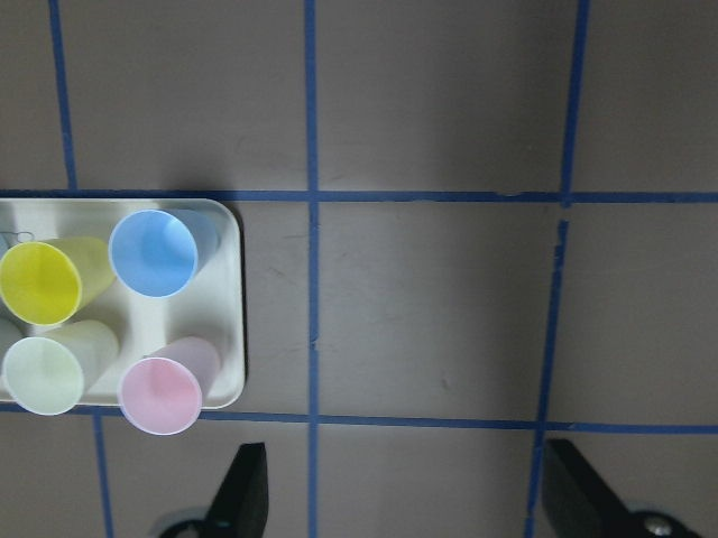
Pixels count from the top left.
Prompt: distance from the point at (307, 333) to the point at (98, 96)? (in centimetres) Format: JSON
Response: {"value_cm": 30.2}

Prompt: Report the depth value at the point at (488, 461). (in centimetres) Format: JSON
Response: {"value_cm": 56.9}

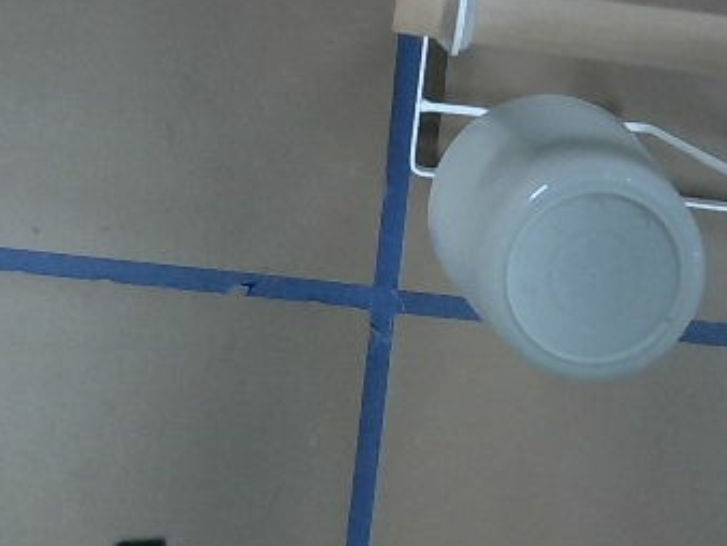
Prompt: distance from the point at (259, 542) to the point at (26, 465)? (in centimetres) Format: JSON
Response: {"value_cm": 10.7}

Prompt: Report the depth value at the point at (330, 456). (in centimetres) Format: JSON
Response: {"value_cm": 44.0}

